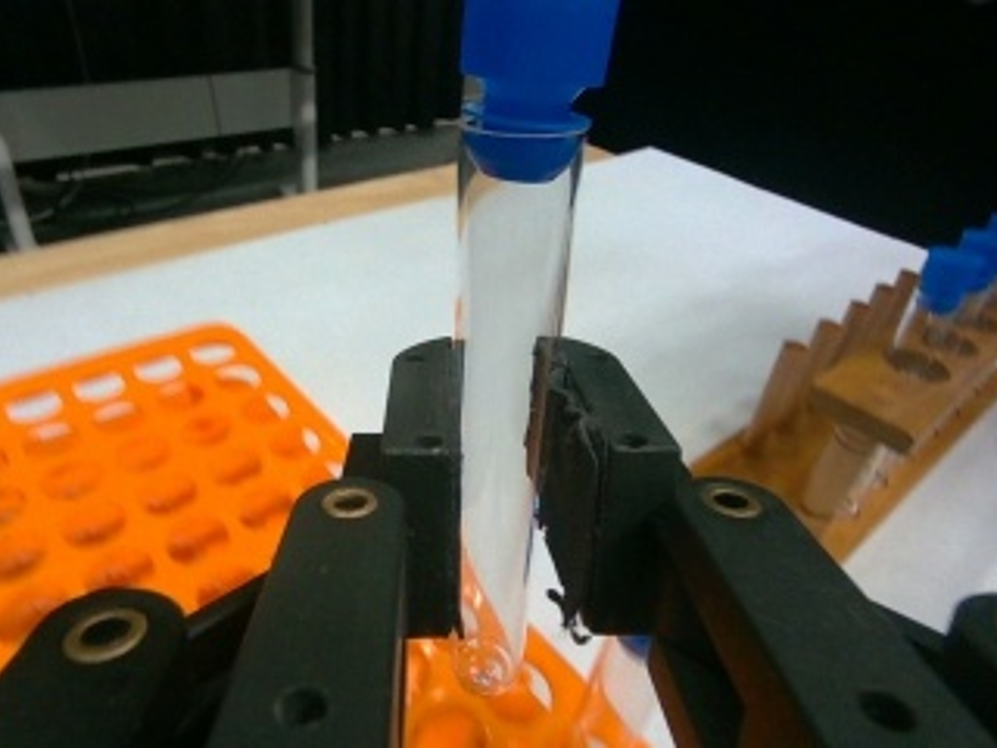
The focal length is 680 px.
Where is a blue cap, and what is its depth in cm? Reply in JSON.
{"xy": [951, 269], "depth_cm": 22.5}
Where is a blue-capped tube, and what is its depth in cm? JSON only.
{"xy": [534, 38], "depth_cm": 5.9}
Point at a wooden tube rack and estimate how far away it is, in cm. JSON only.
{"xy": [901, 416], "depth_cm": 21.8}
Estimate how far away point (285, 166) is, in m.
2.312
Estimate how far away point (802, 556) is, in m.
0.063
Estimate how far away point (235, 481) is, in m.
0.222
